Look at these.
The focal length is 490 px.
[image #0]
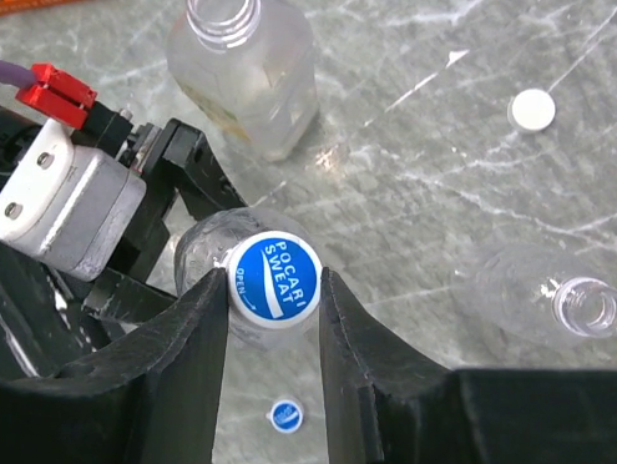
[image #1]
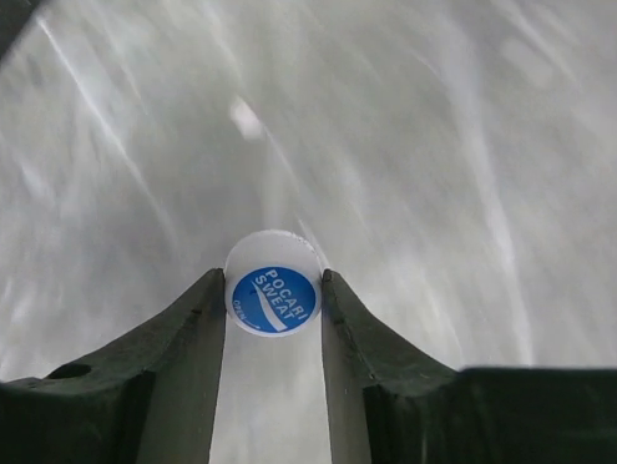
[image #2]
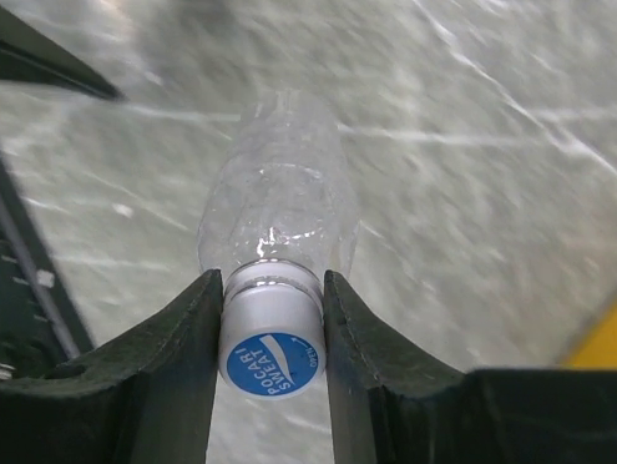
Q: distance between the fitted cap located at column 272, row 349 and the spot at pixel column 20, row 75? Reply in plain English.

The fitted cap located at column 272, row 349 and the spot at pixel column 20, row 75 sit about 158 mm from each other.

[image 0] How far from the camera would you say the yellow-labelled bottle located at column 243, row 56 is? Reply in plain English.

The camera is separated from the yellow-labelled bottle located at column 243, row 56 by 281 mm.

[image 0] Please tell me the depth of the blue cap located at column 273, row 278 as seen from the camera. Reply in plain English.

From the lens, the blue cap located at column 273, row 278 is about 138 mm away.

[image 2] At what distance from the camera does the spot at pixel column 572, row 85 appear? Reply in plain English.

The distance between the lens and the spot at pixel column 572, row 85 is 373 mm.

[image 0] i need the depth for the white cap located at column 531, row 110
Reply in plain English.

The white cap located at column 531, row 110 lies at roughly 455 mm from the camera.

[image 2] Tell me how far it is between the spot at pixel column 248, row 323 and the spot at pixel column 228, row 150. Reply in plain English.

The distance from the spot at pixel column 248, row 323 to the spot at pixel column 228, row 150 is 271 mm.

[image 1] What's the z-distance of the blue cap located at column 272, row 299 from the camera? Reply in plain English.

The camera sees the blue cap located at column 272, row 299 at a depth of 138 mm.

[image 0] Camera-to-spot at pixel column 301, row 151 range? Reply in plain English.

The spot at pixel column 301, row 151 has a depth from the camera of 475 mm.

